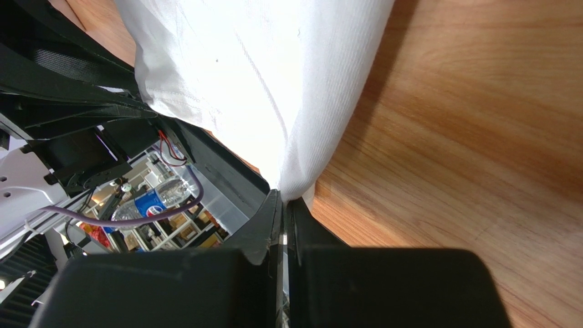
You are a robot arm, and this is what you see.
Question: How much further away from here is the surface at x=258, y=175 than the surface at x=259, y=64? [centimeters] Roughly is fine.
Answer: 13 cm

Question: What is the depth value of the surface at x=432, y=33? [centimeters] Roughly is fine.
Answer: 6 cm

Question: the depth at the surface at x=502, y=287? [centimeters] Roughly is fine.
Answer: 10 cm

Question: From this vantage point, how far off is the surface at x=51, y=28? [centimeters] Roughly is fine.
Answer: 16 cm

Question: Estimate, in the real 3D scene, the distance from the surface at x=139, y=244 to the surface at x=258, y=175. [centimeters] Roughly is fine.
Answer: 454 cm

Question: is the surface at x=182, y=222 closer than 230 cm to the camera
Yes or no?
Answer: no

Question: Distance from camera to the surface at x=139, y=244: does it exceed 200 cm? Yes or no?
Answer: yes

